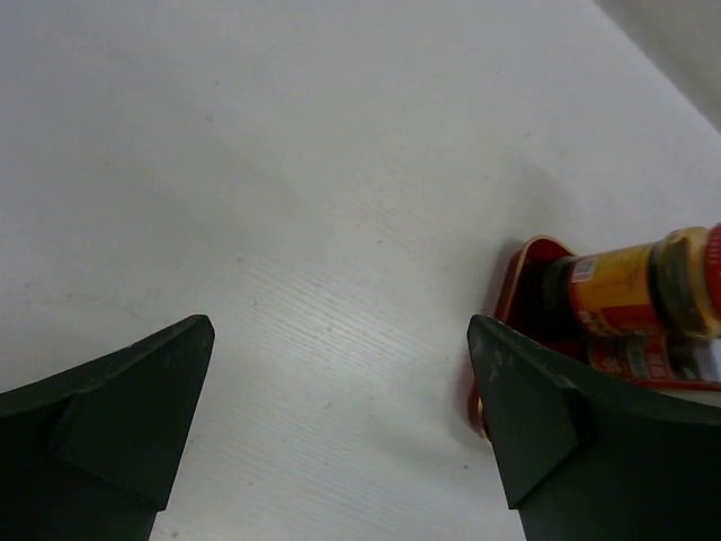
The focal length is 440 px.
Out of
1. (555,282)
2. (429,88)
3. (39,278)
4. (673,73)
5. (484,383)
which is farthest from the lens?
(673,73)

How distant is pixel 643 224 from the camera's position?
42.8 cm

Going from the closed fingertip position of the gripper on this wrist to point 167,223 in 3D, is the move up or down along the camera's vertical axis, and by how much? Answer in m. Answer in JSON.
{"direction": "up", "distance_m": 0.046}

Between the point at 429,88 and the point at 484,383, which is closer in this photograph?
the point at 484,383

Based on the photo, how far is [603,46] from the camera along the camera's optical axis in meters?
0.447

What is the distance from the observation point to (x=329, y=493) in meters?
0.255

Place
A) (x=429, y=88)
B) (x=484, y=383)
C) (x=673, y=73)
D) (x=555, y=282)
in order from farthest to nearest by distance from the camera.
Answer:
1. (x=673, y=73)
2. (x=429, y=88)
3. (x=555, y=282)
4. (x=484, y=383)

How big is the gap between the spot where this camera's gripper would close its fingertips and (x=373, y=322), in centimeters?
13.7

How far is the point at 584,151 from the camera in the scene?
0.406 metres

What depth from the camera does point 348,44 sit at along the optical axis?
31.1 centimetres

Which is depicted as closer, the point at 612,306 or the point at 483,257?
the point at 612,306

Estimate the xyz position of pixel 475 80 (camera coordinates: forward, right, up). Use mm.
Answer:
(360, 102, 162)

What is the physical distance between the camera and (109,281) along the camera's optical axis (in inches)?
8.81

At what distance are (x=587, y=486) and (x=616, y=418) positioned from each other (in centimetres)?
1.7

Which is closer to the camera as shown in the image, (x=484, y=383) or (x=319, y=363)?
(x=484, y=383)

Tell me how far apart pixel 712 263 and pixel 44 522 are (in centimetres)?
28.7

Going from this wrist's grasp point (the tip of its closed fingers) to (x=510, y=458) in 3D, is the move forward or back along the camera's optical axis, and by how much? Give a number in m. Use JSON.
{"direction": "back", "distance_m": 0.037}

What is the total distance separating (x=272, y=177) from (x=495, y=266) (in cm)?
18.0

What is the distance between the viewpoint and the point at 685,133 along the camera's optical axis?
490 millimetres

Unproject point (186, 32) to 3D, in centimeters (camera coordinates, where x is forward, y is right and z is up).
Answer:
(26.2, -10.0, 14.7)

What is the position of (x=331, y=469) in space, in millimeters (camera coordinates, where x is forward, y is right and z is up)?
(258, -12, -113)

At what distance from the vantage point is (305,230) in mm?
275

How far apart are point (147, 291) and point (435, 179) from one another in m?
0.210

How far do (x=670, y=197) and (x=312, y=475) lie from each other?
0.457 meters

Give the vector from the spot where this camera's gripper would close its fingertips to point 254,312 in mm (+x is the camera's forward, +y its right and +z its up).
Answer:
(103, -52, -4)

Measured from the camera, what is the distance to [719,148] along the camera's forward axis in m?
0.517

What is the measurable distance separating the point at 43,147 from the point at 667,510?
275 millimetres
